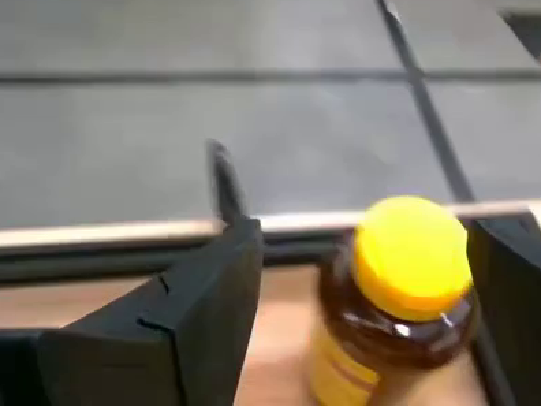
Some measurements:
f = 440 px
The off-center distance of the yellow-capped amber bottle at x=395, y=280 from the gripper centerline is 1cm right.
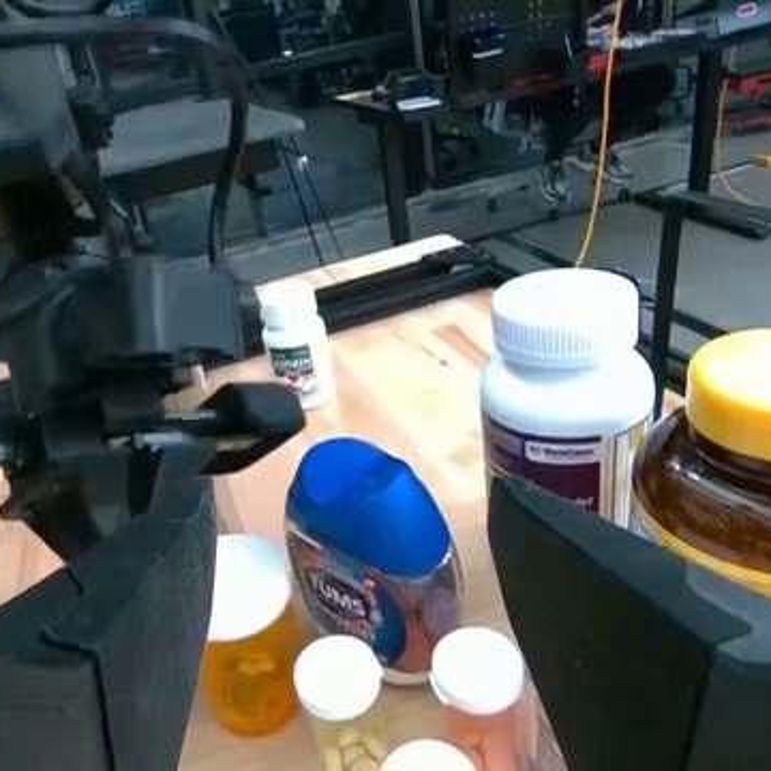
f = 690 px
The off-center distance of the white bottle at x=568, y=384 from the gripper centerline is 8cm right.
